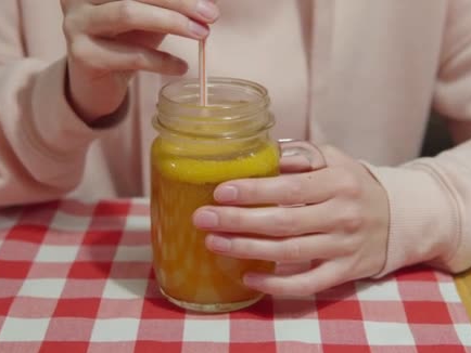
> Camera distance of the glass mason jar mug at (x=196, y=178) (millimeters)? No need to be exact. Answer in JSON.
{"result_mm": 680}
> Let me know the depth of the spot at (x=76, y=225). Use millimeters. No need to be exact. Answer in JSON.
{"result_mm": 821}
> What's the depth to the spot at (x=125, y=312) (millimeters)? No need to be exact. Answer in JSON.
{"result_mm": 708}
> Tell me how far into the scene the spot at (x=380, y=174) sits, measured from the camera. Use millimeters. No need to be exact. Answer in JSON.
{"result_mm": 758}
> how far is it the glass mason jar mug at (x=196, y=178) to the spot at (x=316, y=166)
Use millimeters. No need to be exact. Answer in JSON.
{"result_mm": 91}
> What distance separates the spot at (x=316, y=166) from the camera (millimeters)? No need to be exact. Answer in JSON.
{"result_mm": 735}
